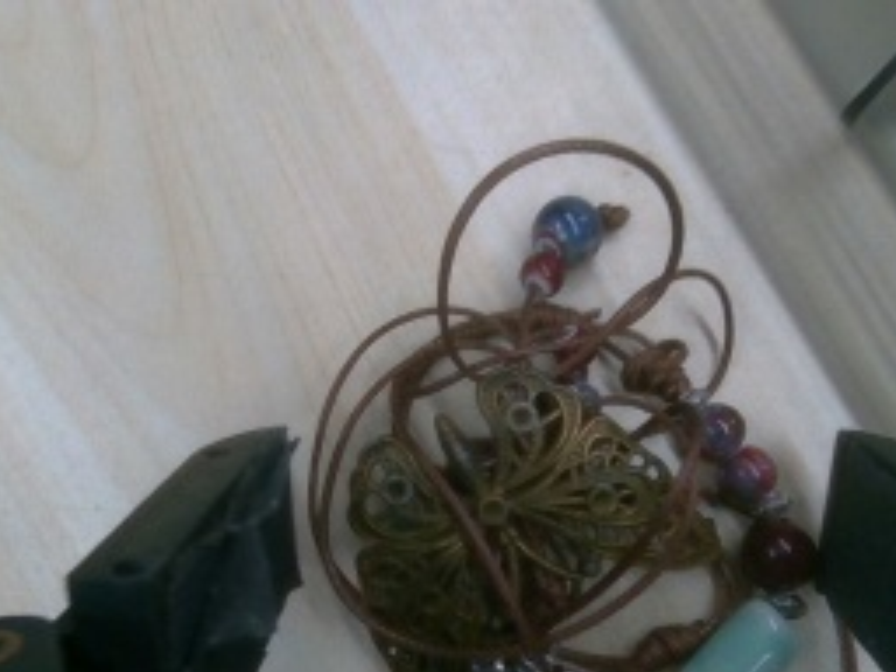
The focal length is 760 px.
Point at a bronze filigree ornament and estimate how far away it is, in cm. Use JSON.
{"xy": [526, 516], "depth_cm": 9.7}
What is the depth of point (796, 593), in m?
0.105
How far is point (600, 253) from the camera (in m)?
0.113
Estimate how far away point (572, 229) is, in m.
0.105
